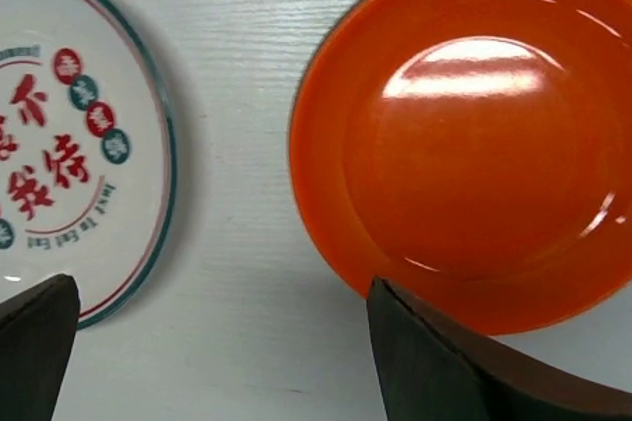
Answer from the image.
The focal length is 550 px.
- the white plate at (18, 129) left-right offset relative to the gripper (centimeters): left: 12
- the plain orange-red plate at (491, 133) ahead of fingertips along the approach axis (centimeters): 9
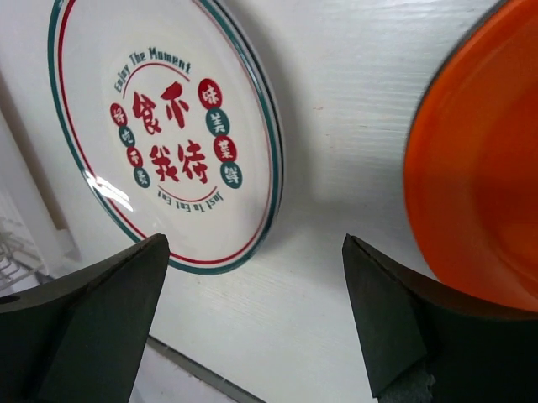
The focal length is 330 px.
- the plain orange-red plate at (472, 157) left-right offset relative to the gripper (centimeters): right: 9
